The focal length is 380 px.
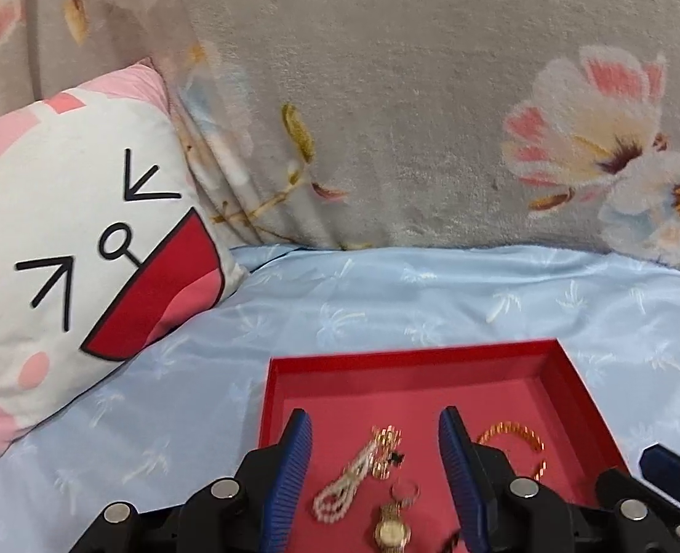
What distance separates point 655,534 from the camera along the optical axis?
4.3 centimetres

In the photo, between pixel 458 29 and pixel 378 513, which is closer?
pixel 378 513

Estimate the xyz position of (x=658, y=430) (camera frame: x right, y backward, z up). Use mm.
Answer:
(287, -231, -132)

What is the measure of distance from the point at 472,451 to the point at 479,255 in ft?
1.182

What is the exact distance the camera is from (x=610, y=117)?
0.955ft

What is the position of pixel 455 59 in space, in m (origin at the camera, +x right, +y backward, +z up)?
(0.102, -0.305, 0.208)

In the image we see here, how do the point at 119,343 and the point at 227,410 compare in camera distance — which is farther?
the point at 119,343

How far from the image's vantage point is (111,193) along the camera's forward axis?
315 mm

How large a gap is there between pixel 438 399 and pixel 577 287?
0.716 ft

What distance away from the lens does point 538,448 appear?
0.243m

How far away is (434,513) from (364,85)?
376 mm

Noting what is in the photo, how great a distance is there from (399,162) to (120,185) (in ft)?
0.953

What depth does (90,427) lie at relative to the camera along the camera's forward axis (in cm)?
28.1

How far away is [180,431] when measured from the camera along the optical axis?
0.919 ft

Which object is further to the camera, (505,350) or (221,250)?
(221,250)

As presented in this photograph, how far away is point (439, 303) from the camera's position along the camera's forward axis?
14.82 inches

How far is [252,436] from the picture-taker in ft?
0.909

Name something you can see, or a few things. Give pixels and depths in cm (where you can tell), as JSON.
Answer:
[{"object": "gold watch", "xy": [392, 536], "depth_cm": 19.2}, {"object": "red tray", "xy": [583, 404], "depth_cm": 23.4}, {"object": "small ring", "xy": [405, 490]}, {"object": "pearl necklace", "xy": [343, 487]}]
